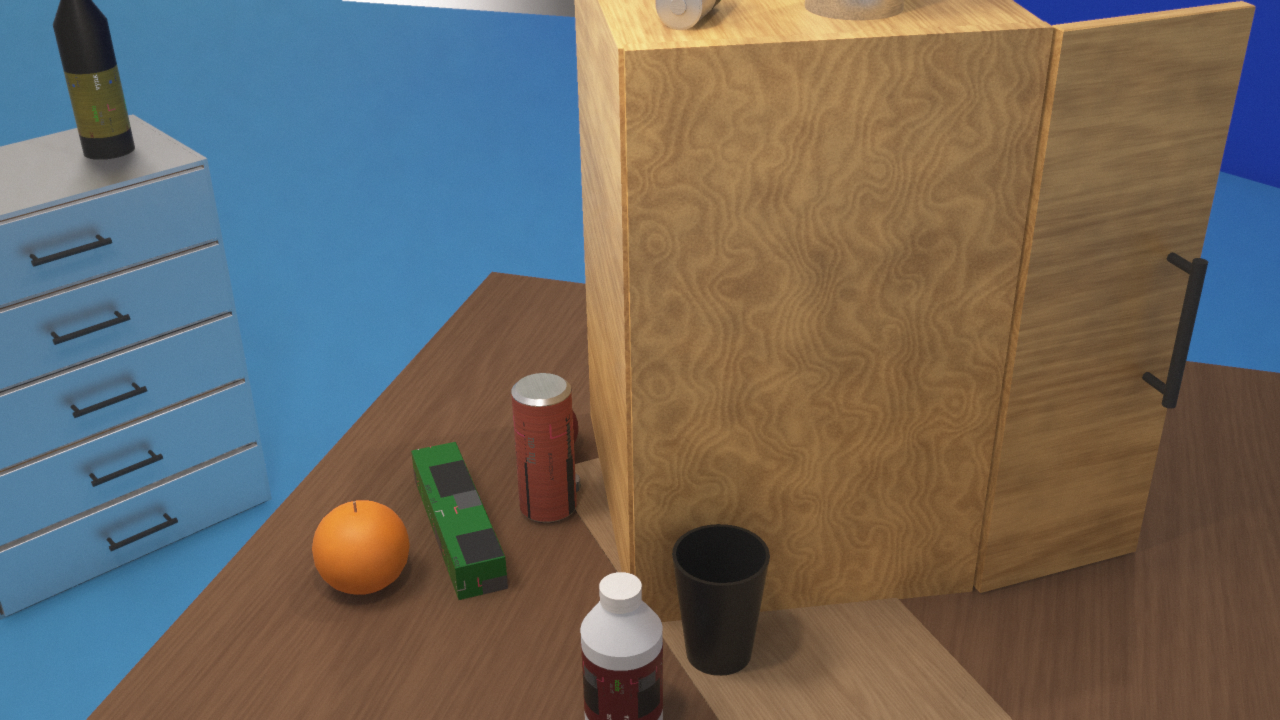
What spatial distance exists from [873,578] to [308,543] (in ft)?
1.656

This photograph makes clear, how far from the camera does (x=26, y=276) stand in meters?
2.179

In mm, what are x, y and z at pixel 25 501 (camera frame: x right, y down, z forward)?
(-1083, 249, 2326)

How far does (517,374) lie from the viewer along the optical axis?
145.1cm

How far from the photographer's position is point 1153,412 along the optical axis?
108.7 cm

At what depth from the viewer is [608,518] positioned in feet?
4.000

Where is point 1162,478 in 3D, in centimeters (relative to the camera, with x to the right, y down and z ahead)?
(50.1, 11.4, 126.5)

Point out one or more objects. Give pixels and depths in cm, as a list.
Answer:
- can [544,447]: 116.7 cm
- cup [720,606]: 99.3 cm

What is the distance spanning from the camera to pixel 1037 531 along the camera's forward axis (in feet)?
3.633

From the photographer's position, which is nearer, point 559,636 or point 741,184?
point 741,184

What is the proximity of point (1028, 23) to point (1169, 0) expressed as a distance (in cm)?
357.6

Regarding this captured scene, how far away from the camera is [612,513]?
3.936 feet

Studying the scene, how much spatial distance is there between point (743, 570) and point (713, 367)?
17.9 centimetres

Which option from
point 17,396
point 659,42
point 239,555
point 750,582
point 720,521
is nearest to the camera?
point 659,42

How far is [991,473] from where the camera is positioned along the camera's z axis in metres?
1.067

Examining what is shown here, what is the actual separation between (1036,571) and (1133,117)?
405 mm

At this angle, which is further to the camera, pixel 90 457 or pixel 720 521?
pixel 90 457

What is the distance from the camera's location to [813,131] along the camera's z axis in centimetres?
89.6
